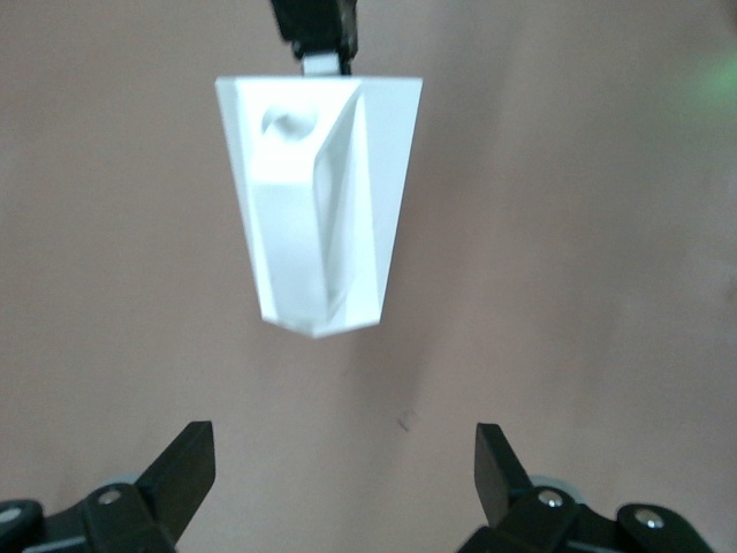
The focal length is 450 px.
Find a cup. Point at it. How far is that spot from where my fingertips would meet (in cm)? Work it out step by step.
Where the fingertips would meet: at (344, 450), depth ≈ 16.4 cm
Cup: at (317, 202), depth ≈ 22.8 cm
Ahead = object depth - fingertip depth = 22.8 - 16.4 = 6.4 cm
Right of the fingertips ≈ -1.8 cm
Down from the fingertips ≈ -10.3 cm
Distance = √(ahead² + right² + down²) = √(6.4² + (-1.8)² + (-10.3)²) = 12.3 cm
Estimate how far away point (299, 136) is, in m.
0.230
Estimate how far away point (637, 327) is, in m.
0.565
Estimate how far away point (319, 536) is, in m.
0.565
